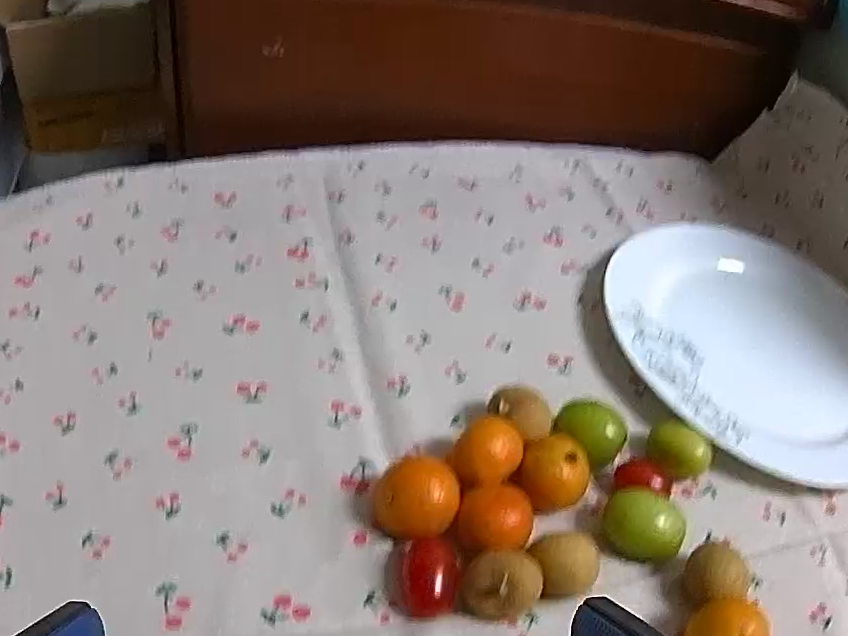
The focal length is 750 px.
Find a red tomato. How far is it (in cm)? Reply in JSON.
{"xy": [429, 566], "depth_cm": 26.9}
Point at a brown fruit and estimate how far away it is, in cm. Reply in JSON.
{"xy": [501, 584], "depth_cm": 25.8}
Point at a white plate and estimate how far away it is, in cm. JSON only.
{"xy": [751, 345], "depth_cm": 38.0}
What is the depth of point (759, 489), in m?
0.318
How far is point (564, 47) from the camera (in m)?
0.445
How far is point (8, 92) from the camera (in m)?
0.574
